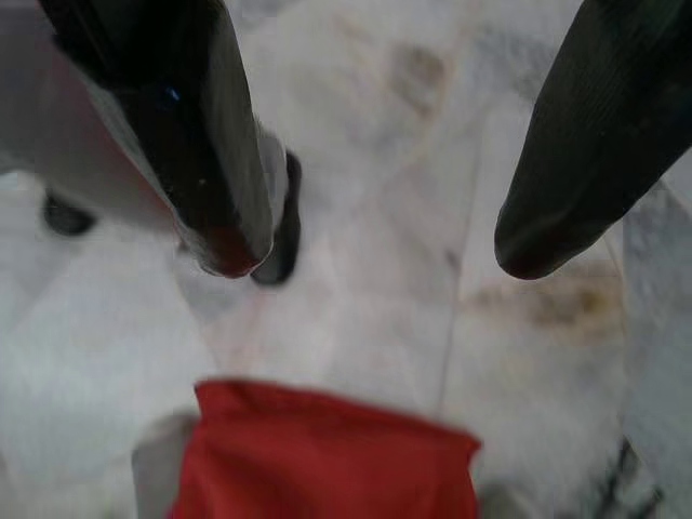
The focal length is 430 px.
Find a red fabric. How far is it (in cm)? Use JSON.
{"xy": [275, 451], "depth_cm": 46.4}
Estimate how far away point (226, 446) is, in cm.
46.3
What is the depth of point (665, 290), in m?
0.646
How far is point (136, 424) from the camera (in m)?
0.577
